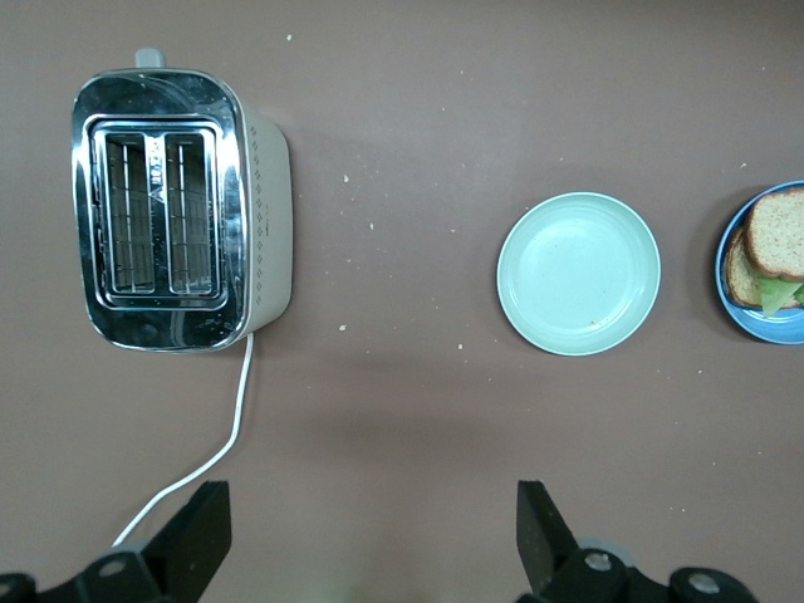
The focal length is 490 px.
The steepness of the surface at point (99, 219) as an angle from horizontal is 8 degrees.
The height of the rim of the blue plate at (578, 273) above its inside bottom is 11mm.
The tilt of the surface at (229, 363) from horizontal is 0 degrees.
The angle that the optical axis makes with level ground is 83 degrees.
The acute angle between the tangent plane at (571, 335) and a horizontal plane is 15 degrees.
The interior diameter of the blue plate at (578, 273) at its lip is 182mm.
